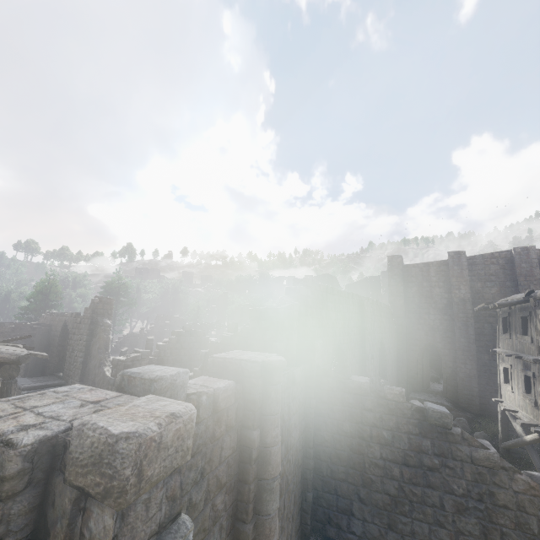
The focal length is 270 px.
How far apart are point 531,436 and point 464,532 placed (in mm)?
7439

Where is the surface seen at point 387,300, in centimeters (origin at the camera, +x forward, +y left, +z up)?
(4906, -2139, -560)

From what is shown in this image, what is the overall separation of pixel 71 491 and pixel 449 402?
85.5 ft

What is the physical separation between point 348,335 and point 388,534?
26.2 ft

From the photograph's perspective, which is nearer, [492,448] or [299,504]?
[492,448]

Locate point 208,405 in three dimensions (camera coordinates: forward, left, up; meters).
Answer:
(4.63, 1.05, -2.32)

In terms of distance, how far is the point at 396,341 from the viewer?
79.1 ft

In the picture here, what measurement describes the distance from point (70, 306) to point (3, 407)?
6153cm

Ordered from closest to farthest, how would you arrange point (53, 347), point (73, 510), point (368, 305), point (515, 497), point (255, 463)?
point (73, 510) < point (255, 463) < point (515, 497) < point (368, 305) < point (53, 347)

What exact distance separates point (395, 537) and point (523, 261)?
2167cm

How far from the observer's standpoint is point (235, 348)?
10.4 m

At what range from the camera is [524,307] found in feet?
43.7

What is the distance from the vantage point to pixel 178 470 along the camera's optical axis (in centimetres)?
244

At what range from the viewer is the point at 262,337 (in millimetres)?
9281

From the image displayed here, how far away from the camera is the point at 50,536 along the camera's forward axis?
2033 mm

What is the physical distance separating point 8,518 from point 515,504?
452 inches

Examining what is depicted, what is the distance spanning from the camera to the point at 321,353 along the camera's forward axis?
11.2m

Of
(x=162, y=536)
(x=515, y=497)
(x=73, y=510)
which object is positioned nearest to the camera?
(x=73, y=510)

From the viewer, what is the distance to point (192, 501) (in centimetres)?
419

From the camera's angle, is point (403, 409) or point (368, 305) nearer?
point (403, 409)

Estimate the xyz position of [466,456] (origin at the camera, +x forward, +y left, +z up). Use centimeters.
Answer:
(819, -595, -564)

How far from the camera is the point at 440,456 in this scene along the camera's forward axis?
841cm

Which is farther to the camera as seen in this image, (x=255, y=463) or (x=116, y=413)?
(x=255, y=463)
